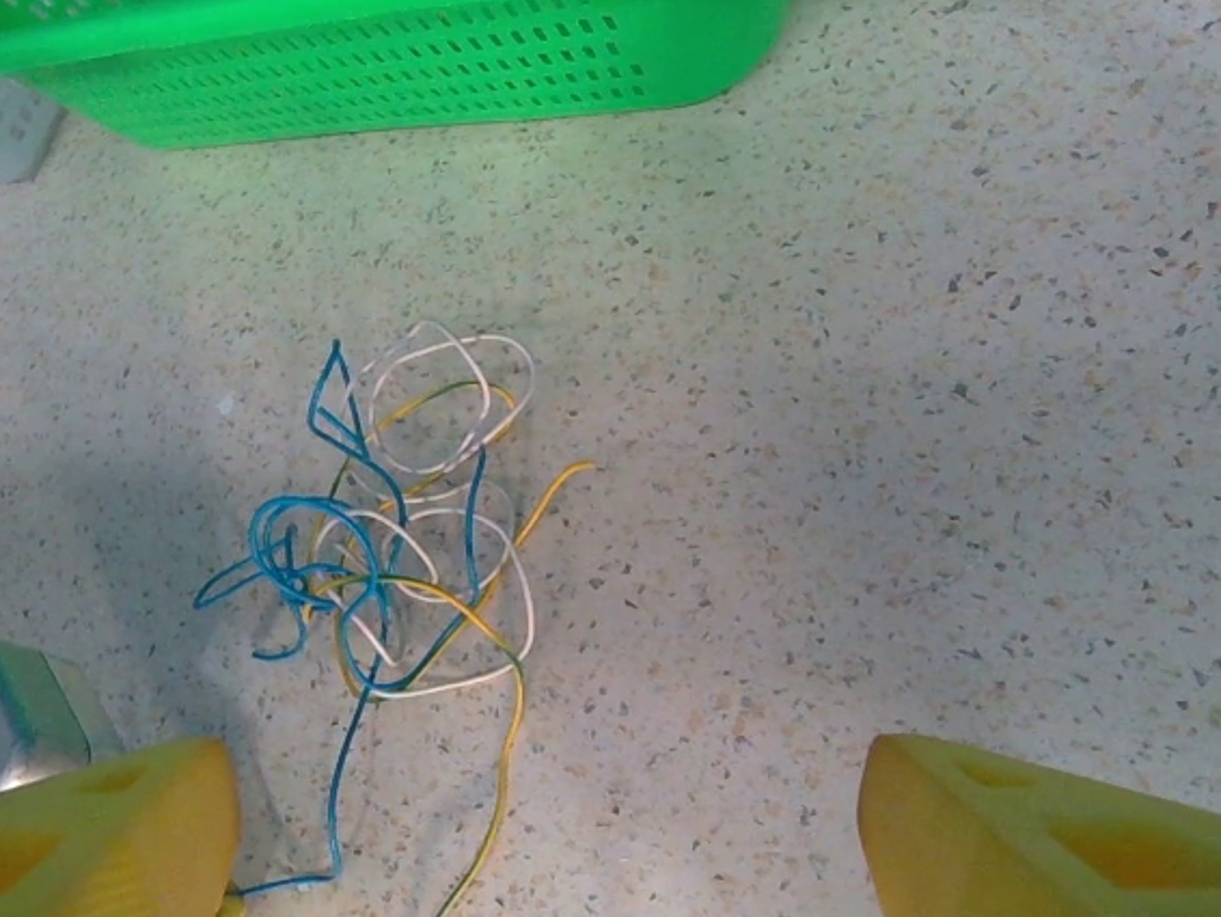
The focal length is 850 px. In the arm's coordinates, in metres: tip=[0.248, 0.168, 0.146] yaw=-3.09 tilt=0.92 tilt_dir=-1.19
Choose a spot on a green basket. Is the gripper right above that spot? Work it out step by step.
Green basket: at (402, 83)
Where the gripper would land: (757, 801)
Offset right in the picture: about -0.087 m
Offset up in the picture: about 0.226 m
Picture right, in the arm's axes = (cos(yaw), sin(yaw)) = (cos(-3.09), sin(-3.09)) = (-0.999, -0.052)
Picture up, in the arm's axes = (-sin(yaw), cos(yaw)) = (0.052, -0.999)
Move = offset right * picture right + offset up * picture up = -0.087 * (-0.999, -0.052) + 0.226 * (0.052, -0.999) = (0.099, -0.221) m
New position = tip + move = (0.248, 0.168) + (0.099, -0.221) = (0.347, -0.053) m
Length of the move = sqrt(0.099^2 + (-0.221)^2) = 0.242 m
Lined up (within 0.02 m)? 0.242 >= 0.02, so no
